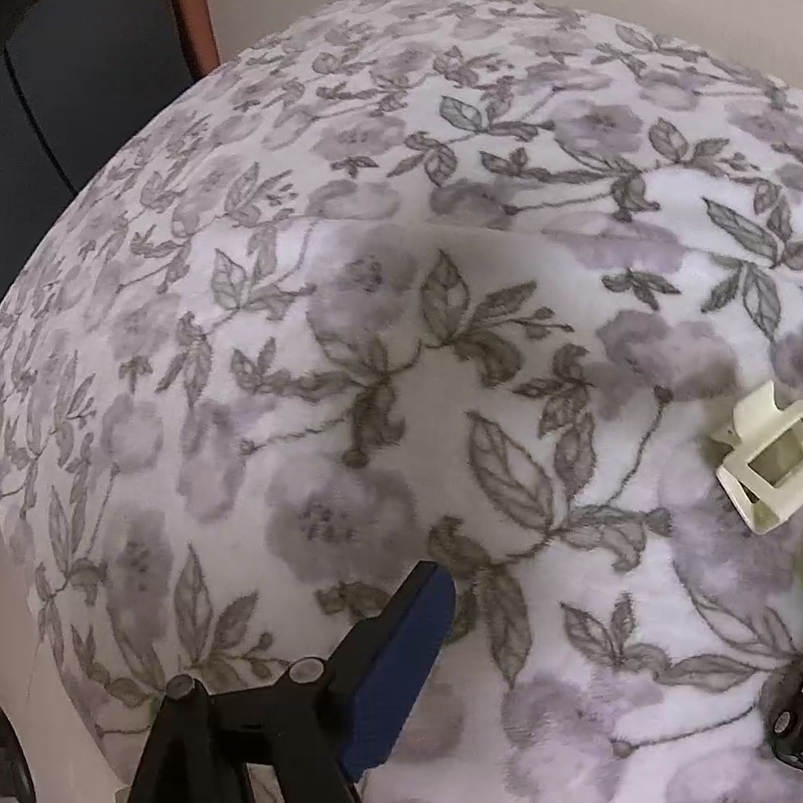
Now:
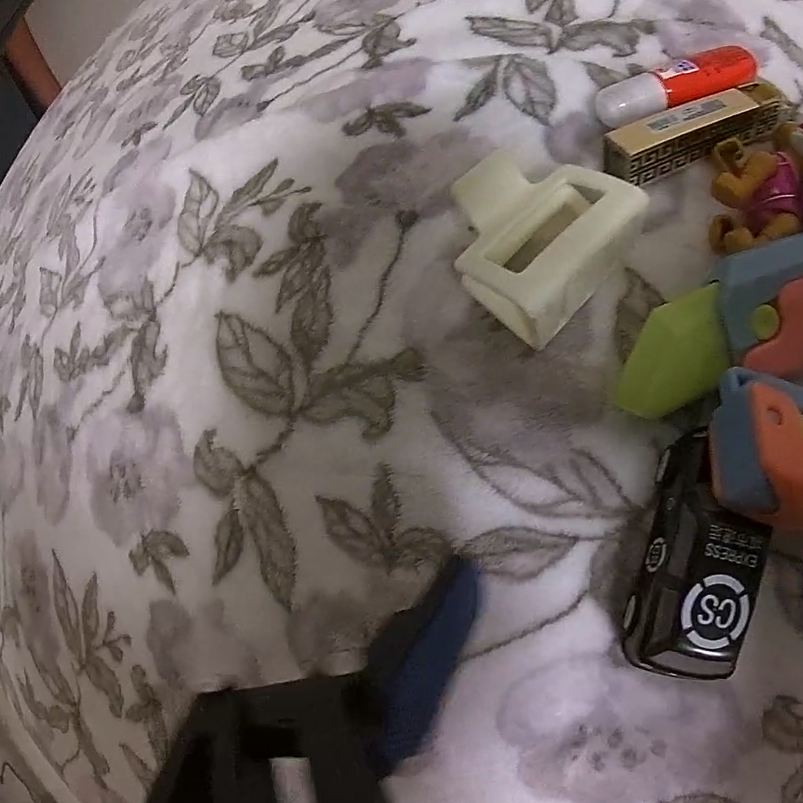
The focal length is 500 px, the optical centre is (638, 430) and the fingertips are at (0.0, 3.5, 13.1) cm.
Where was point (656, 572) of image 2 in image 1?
out of view
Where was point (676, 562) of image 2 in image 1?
out of view
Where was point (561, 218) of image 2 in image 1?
[786, 437]
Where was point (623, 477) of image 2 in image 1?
[794, 631]
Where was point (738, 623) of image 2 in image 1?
out of view
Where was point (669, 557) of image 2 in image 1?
out of view
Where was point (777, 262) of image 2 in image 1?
out of view
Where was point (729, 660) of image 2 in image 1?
out of view
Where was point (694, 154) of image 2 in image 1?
out of view
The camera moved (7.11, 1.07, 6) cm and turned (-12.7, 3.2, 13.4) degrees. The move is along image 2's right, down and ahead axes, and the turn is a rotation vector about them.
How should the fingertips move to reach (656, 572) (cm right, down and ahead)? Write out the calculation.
Same point in image 1: out of view, so can't triangulate
Depth ≈ 12.6 cm
Right of the camera = (x - centre x) * depth / focal length = (656 - 638) * 12.6 / 500 = 0.5 cm
Down from the camera = (y - centre y) * depth / focal length = (572 - 430) * 12.6 / 500 = 3.6 cm
From the fingertips = (right, down, depth) - fingertips = (0.5, 3.6, 12.6) - (0.0, 3.5, 13.1) = (0.5, 0.1, -0.5) cm
Between the fingers? yes
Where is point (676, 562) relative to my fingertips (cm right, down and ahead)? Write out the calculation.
Same point in image 1: out of view, so can't triangulate
Depth ≈ 12.1 cm
Right of the camera = (x - centre x) * depth / focal length = (676 - 638) * 12.1 / 500 = 0.9 cm
Down from the camera = (y - centre y) * depth / focal length = (562 - 430) * 12.1 / 500 = 3.2 cm
From the fingertips = (right, down, depth) - fingertips = (0.9, 3.2, 12.1) - (0.0, 3.5, 13.1) = (0.9, -0.3, -1.0) cm
Between the fingers? yes
